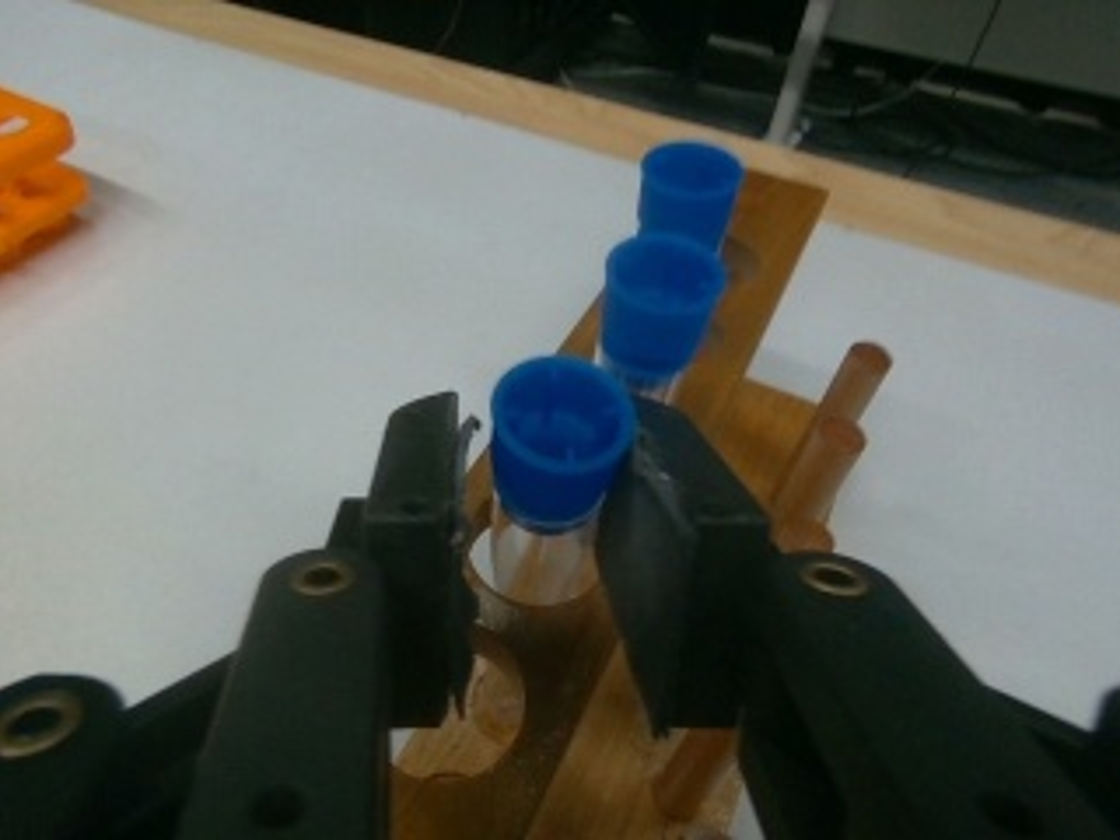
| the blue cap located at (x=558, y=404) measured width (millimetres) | 15 |
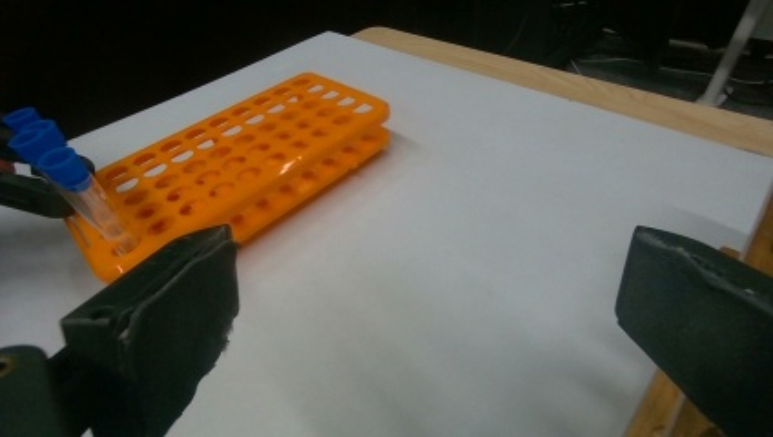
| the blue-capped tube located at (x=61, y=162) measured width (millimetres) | 17 |
